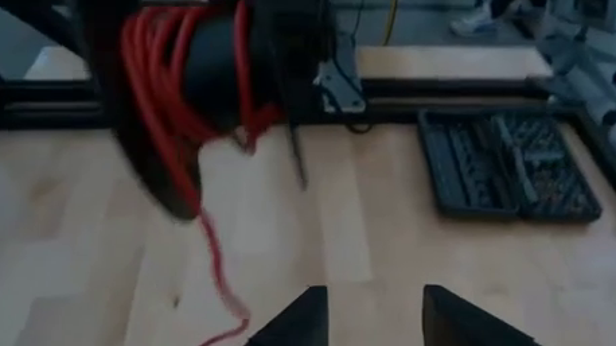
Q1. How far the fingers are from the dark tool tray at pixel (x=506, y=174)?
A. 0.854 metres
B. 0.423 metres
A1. B

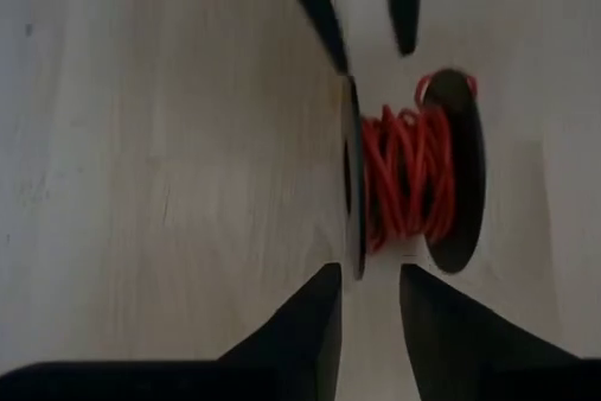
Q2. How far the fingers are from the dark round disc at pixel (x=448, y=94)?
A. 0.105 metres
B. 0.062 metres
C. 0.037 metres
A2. B

